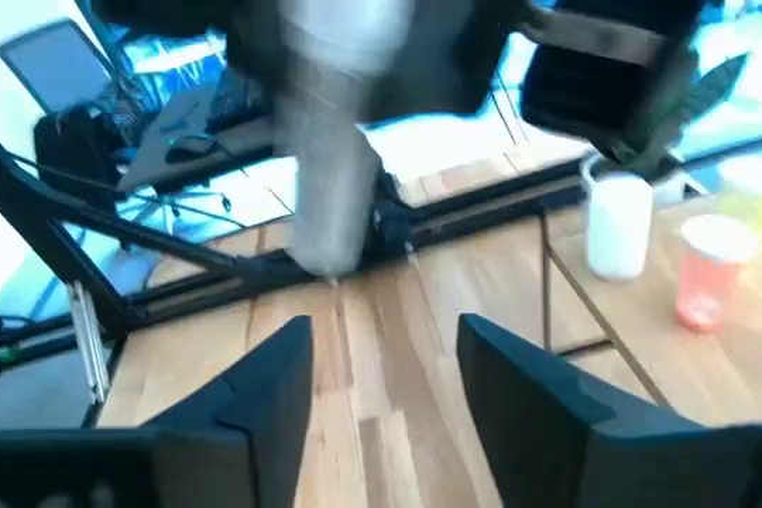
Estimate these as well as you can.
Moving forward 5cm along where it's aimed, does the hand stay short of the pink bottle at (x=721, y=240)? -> Yes
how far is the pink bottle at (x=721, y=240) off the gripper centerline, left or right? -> 17.0cm to the right
